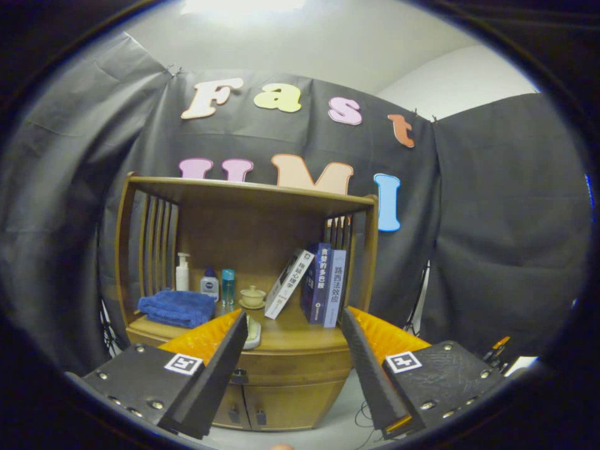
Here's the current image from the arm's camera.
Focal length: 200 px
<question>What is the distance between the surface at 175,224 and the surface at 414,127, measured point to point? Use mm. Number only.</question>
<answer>1446</answer>
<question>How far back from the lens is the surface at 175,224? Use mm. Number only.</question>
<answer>609</answer>
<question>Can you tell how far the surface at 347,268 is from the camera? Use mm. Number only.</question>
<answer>497</answer>
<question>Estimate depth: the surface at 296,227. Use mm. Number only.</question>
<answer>731</answer>
